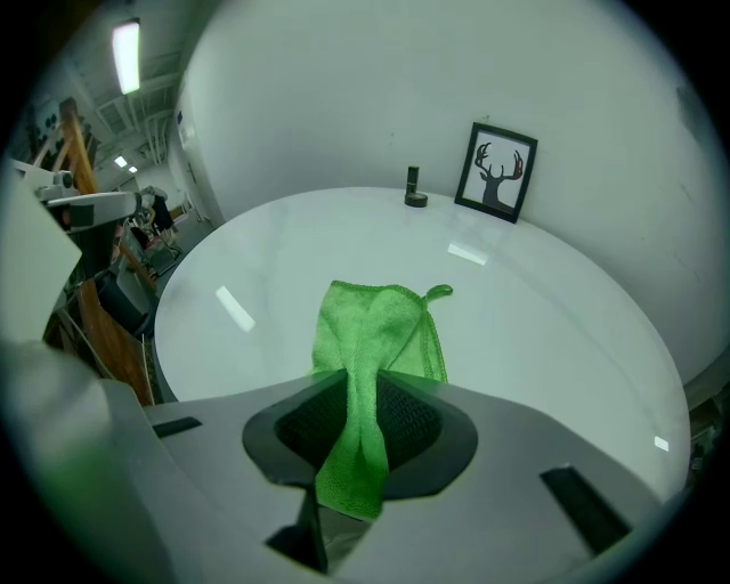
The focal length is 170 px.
### Can the camera see the green cloth right now?
yes

